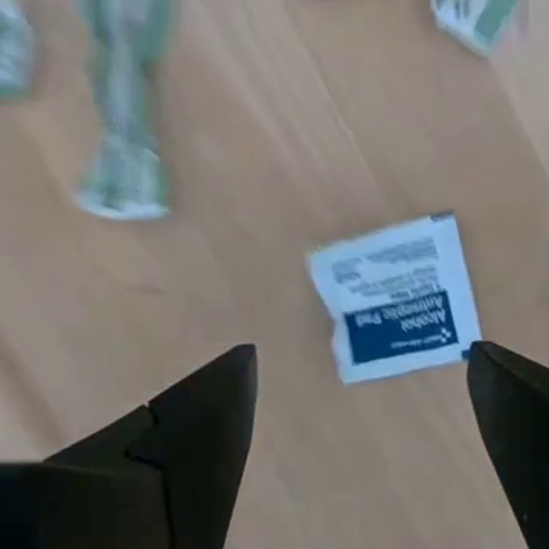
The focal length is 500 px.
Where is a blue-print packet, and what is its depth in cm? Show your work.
Position in the image: (398, 298)
Opposite edges: (378, 228), (411, 371)
Apparent size = √((411 − 378)² + (371 − 228)²) = 147 px
True size ≈ 4.8 cm
Distance from the camera = focal length × true size ÷ apparent size = 500 × 4.8 ÷ 147 = 16.3 cm
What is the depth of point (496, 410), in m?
0.092
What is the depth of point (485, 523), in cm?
17.0
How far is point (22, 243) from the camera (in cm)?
16.5
